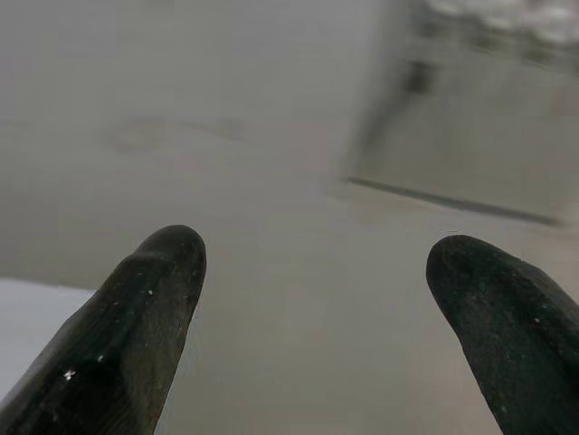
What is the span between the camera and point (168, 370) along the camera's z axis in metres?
0.078

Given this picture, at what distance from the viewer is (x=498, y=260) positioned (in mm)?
79

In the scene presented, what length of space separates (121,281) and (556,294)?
81 mm

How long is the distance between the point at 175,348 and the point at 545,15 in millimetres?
455

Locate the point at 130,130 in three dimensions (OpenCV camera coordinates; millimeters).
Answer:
(-206, -106, 464)

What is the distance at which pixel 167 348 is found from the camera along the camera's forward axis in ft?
0.250

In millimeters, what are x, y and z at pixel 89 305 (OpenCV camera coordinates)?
(-39, 17, 69)

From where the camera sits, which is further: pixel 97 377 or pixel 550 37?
pixel 550 37

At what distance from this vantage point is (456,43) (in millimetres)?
379

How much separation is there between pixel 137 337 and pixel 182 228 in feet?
0.127

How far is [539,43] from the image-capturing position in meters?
0.374

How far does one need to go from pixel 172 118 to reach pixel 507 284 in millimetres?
447

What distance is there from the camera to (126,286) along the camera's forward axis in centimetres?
6.7

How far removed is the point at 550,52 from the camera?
378mm

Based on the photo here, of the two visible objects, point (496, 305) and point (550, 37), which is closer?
point (496, 305)

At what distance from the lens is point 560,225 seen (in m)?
0.456

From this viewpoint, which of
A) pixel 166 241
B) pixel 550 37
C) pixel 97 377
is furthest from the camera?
pixel 550 37

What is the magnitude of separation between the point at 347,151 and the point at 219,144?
6.25 inches

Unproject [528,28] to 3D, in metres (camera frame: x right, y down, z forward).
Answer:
(0.236, -0.186, 0.369)

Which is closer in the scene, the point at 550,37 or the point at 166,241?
the point at 166,241

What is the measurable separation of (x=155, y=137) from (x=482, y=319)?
1.502ft

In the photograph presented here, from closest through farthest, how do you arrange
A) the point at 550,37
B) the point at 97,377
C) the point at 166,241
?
1. the point at 97,377
2. the point at 166,241
3. the point at 550,37

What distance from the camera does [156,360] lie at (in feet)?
0.228
